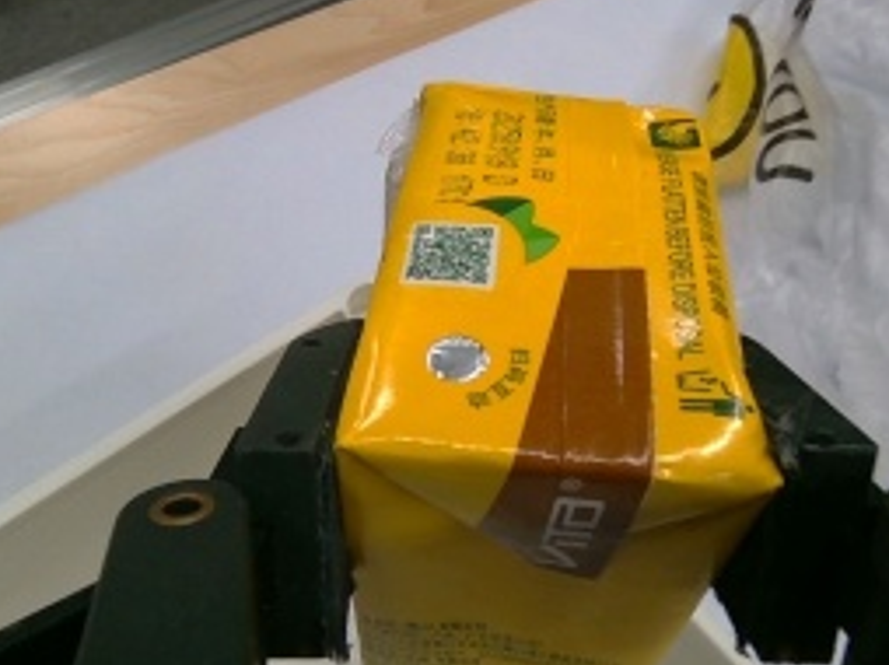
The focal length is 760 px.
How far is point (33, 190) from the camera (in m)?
0.317
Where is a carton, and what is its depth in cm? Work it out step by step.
Pixel: (540, 460)
Opposite edges: (341, 411), (772, 461)
Size in pixels = √((772 - 341)² + (461 - 411)²) = 434 px
Real size ≈ 4.3 cm
Depth = focal length · real size / size in pixels = 760 · 4.3 / 434 = 7.5 cm
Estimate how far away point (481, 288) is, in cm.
8.3
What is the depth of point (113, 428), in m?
0.263
